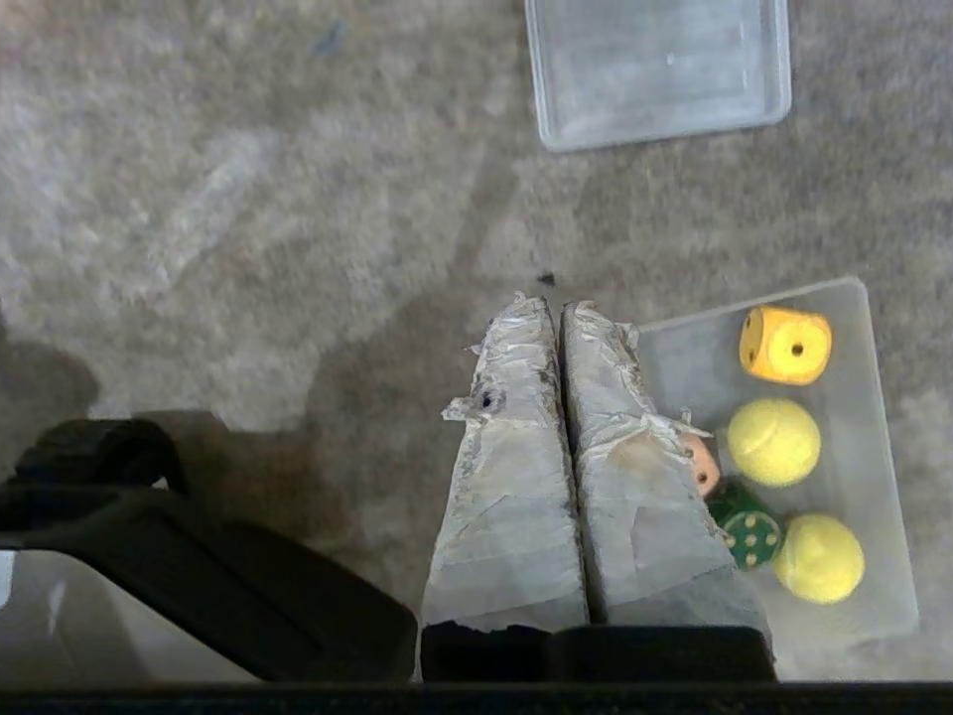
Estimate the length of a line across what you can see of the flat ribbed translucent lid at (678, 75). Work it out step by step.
Physical size: about 19.1 cm
Edges: (533, 75), (790, 75)
Size in the image = 790 - 533 = 257 px
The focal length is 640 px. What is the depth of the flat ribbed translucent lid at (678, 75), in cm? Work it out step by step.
Depth = focal length * physical size / size in the image = 640 * 19.1 / 257 = 47.6 cm
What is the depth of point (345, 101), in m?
0.492
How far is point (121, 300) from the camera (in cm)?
52.8
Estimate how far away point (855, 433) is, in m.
0.458
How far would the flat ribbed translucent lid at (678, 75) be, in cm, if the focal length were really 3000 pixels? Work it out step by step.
Depth = focal length * physical size / size in the image = 3000 * 19.1 / 257 = 223.0 cm
